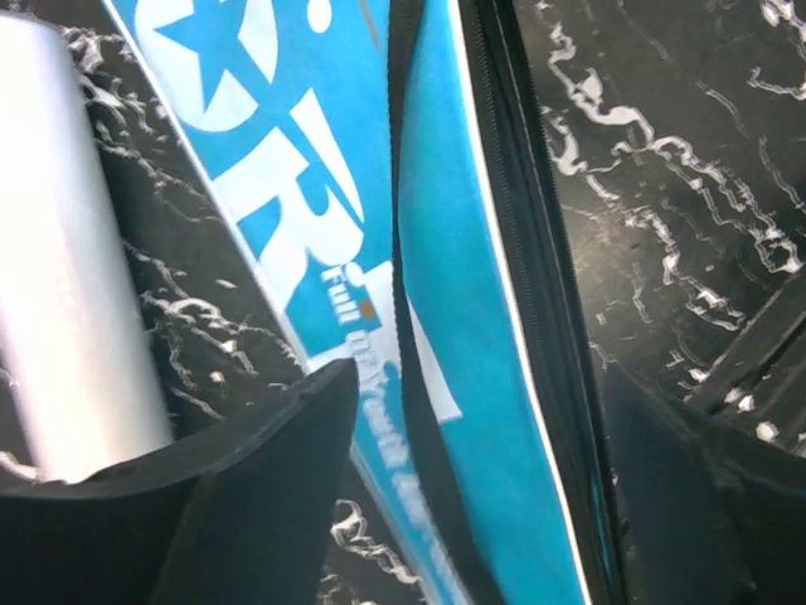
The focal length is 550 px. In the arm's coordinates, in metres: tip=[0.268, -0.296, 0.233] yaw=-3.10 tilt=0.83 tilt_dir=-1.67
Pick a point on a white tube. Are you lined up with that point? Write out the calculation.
White tube: at (38, 214)
Going straight down, the gripper lands at: (432, 313)
Gap right in the picture ≈ -0.200 m
Gap up in the picture ≈ 0.053 m
Picture right, in the arm's axes = (cos(yaw), sin(yaw)) = (cos(-3.10), sin(-3.10)) = (-0.999, -0.042)
Picture up, in the arm's axes = (-sin(yaw), cos(yaw)) = (0.042, -0.999)
Move = gap right × picture right + gap up × picture up = -0.200 × (-0.999, -0.042) + 0.053 × (0.042, -0.999) = (0.202, -0.045) m
Target = tip + move = (0.268, -0.296) + (0.202, -0.045) = (0.470, -0.341) m
Distance to move = √(0.202² + (-0.045)²) = 0.207 m
Lined up (within 0.02 m)? 0.207 ≥ 0.02, so no
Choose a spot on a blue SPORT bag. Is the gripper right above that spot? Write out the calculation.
Blue SPORT bag: at (349, 103)
Going straight down, the gripper lands at: (432, 313)
Gap right in the picture ≈ -0.052 m
Gap up in the picture ≈ 0.127 m
Picture right, in the arm's axes = (cos(yaw), sin(yaw)) = (cos(-3.10), sin(-3.10)) = (-0.999, -0.042)
Picture up, in the arm's axes = (-sin(yaw), cos(yaw)) = (0.042, -0.999)
Move = gap right × picture right + gap up × picture up = -0.052 × (-0.999, -0.042) + 0.127 × (0.042, -0.999) = (0.057, -0.125) m
Target = tip + move = (0.268, -0.296) + (0.057, -0.125) = (0.325, -0.421) m
Distance to move = √(0.057² + (-0.125)²) = 0.137 m
Lined up (within 0.02 m)? 0.137 ≥ 0.02, so no
